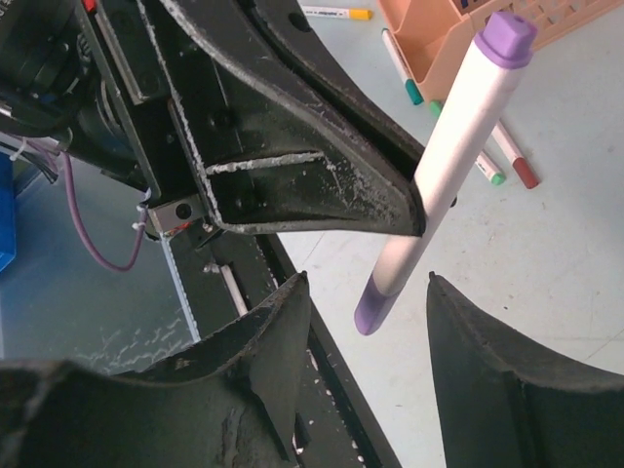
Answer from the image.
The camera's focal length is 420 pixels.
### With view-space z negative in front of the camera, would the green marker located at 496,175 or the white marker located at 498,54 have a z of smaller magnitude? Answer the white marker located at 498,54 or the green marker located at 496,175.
the white marker

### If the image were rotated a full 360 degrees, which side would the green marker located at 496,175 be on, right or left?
right

